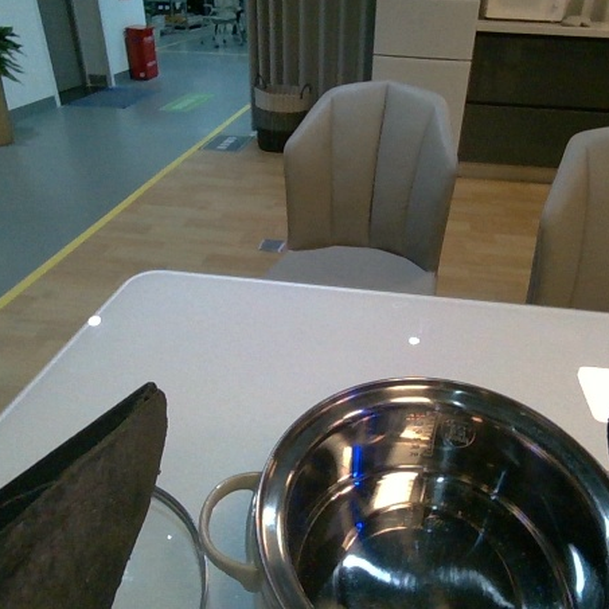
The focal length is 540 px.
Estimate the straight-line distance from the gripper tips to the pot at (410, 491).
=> ~36.5 cm
